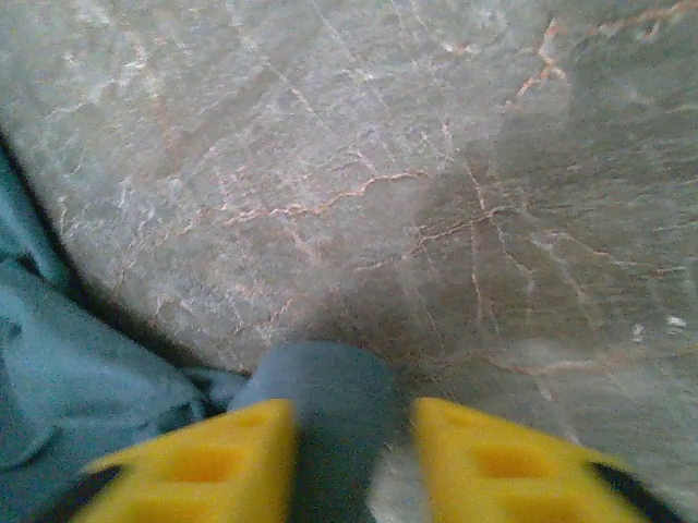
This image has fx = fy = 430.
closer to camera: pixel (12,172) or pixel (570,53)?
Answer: The closer one is pixel (570,53).
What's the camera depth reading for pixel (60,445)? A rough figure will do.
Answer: It's 19 cm away.
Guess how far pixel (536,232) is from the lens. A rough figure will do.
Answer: I'd estimate 9 cm.
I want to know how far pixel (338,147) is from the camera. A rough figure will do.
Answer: 10 cm or so.
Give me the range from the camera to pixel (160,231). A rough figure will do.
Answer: It's about 15 cm away.
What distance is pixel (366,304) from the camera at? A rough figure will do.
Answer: It's roughly 12 cm from the lens.
